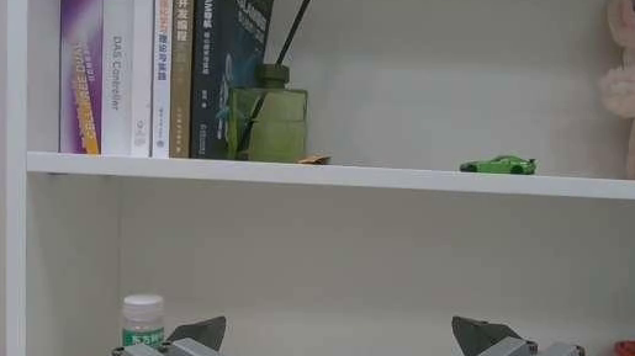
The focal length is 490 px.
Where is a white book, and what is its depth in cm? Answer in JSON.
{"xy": [160, 116], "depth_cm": 49.3}
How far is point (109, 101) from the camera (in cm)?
49.6
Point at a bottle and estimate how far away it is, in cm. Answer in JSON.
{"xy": [276, 109], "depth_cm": 55.7}
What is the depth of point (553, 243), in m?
0.711
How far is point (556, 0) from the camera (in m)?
0.683
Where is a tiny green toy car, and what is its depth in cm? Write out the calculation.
Position in the image: (506, 164)
Edge pixels: (461, 165), (535, 165)
Apparent size = 535 - 461 = 74 px
Physical size ≈ 8.0 cm
Depth = focal length × physical size / apparent size = 490 × 8.0 / 74 = 53.0 cm
